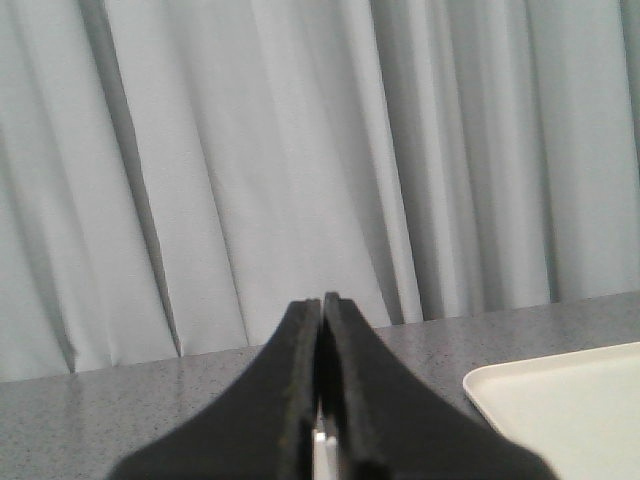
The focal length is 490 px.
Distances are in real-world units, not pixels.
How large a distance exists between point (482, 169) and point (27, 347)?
25.33 inches

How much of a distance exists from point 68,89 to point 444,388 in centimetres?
54.5

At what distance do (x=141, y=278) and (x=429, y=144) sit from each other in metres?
0.41

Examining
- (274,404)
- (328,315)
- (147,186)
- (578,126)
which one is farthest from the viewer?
(578,126)

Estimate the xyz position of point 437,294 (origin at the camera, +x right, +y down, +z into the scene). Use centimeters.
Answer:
(16.0, 10.6, 67.5)

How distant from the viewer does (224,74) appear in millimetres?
646

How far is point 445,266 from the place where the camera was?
0.66 meters

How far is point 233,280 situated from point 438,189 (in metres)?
0.30

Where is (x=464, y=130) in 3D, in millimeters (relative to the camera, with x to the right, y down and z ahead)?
(198, -120, 679)

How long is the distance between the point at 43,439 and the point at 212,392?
0.16 meters

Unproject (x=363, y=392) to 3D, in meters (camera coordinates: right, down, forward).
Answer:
(0.007, 0.027, 0.076)

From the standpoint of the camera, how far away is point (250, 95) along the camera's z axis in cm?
64.2

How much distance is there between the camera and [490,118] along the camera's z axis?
65.8 cm

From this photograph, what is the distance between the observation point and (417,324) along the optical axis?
2.102ft

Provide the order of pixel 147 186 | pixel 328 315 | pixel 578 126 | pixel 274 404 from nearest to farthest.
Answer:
pixel 274 404
pixel 328 315
pixel 147 186
pixel 578 126

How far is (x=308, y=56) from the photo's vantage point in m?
0.62

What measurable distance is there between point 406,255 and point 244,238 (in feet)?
0.71

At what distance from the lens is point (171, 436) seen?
63 millimetres

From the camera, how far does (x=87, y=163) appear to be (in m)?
0.61

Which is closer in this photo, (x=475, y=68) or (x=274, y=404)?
(x=274, y=404)

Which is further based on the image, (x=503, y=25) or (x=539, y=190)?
(x=539, y=190)

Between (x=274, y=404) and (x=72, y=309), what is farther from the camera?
(x=72, y=309)

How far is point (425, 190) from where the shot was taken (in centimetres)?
66.5
